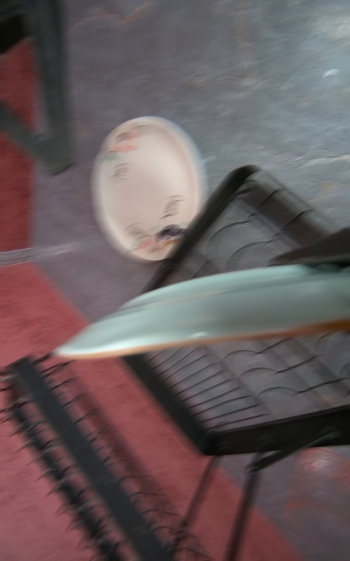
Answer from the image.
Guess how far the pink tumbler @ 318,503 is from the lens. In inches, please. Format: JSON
{"value_in": 9.7}
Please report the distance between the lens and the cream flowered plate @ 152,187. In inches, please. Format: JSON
{"value_in": 12.1}
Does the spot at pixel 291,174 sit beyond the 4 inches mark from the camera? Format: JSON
{"value": true}
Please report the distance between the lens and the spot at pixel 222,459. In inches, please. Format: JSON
{"value_in": 18.1}
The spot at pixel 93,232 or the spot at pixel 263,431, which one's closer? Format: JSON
{"value": "spot at pixel 263,431"}
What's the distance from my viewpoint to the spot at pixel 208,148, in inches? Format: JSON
{"value_in": 10.2}
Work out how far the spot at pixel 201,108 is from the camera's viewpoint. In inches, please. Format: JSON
{"value_in": 9.8}
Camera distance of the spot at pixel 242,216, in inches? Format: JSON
{"value_in": 10.4}
